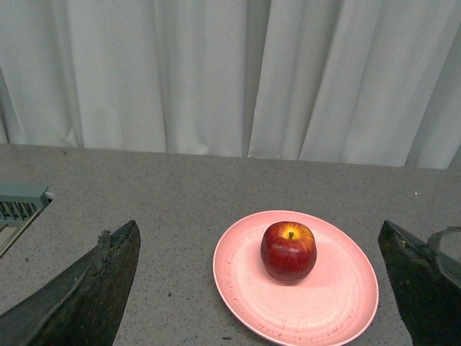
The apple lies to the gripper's right.
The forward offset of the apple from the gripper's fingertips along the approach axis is 19 cm.
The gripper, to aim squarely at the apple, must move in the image down.
